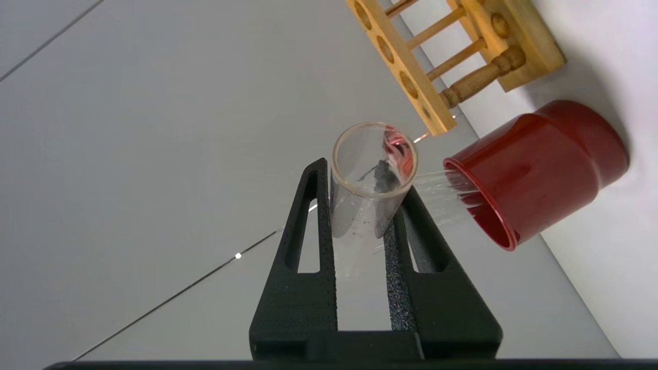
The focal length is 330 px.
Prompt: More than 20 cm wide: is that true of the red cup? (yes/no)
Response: No.

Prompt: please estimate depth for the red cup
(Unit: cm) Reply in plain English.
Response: Depth: 21.3 cm.

